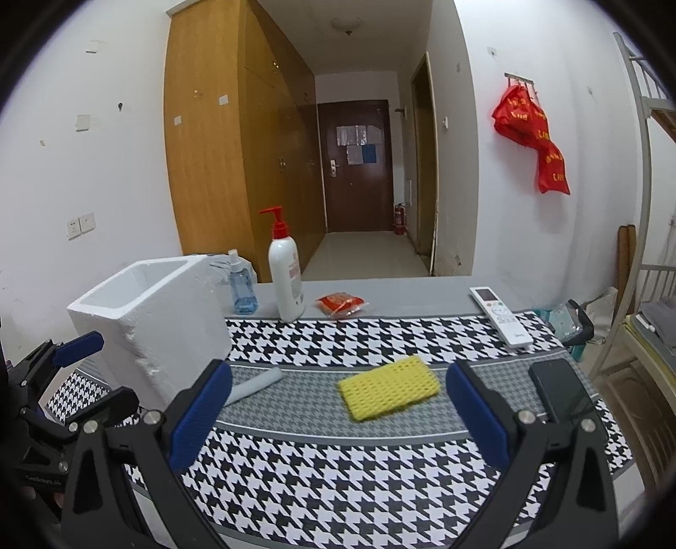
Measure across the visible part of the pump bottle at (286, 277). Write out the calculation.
Physical size ≈ 20.0 cm
Opposite edges: (274, 206), (294, 320)
Size in the image = √((294 - 274)² + (320 - 206)²) = 116 px
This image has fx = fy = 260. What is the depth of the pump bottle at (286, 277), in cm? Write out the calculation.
Distance = focal length × physical size / size in the image = 260 × 20.0 / 116 = 44.8 cm
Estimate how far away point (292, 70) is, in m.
1.964
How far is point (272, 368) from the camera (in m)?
0.350
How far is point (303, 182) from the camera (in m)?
2.625
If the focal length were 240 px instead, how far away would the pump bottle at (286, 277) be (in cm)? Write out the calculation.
Distance = focal length × physical size / size in the image = 240 × 20.0 / 116 = 41.4 cm
